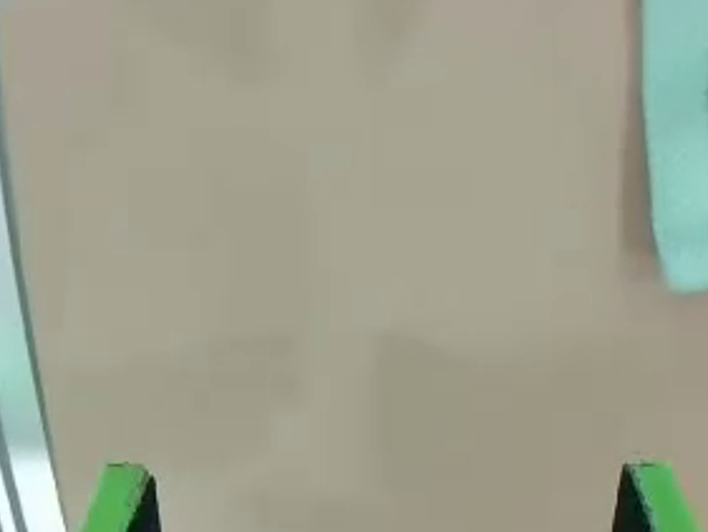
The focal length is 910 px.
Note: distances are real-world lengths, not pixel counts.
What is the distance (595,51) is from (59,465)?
194 millimetres

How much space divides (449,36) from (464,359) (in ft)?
0.28

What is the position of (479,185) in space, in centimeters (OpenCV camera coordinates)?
(3.1, -2.0, 22.4)

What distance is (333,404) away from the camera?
0.817 feet

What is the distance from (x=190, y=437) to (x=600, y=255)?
0.411 feet

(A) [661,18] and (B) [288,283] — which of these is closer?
(A) [661,18]

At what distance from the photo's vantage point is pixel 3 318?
1.360 ft

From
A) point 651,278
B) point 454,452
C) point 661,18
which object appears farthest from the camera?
point 454,452

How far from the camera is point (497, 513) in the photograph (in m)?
0.26

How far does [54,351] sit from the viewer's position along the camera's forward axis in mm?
251

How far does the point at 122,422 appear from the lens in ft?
0.84

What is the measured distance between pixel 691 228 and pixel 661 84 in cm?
3.8

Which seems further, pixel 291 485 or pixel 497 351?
pixel 291 485

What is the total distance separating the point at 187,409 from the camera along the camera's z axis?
0.25 metres

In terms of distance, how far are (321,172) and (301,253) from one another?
0.02 m

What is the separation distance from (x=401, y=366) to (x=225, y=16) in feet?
0.33

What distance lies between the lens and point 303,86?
8.62 inches

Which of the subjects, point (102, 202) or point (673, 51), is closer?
point (673, 51)

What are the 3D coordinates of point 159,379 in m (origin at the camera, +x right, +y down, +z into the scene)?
(-0.054, 0.032, 0.251)

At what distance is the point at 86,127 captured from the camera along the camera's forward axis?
0.23 metres

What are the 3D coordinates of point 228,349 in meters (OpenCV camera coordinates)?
(-0.034, 0.023, 0.246)

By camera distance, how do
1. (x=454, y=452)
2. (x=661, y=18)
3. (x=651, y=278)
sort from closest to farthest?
(x=661, y=18)
(x=651, y=278)
(x=454, y=452)

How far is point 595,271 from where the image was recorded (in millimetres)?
229
